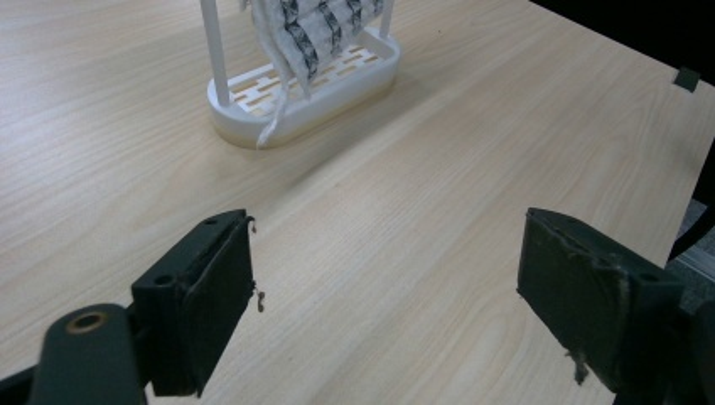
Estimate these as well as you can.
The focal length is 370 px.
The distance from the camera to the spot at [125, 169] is 22.5 cm.
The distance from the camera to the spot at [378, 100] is 30.4 cm.
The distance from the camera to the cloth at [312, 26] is 20.9 cm.
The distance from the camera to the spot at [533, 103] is 33.8 cm.
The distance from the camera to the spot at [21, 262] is 18.1 cm.
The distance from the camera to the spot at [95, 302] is 17.4 cm.
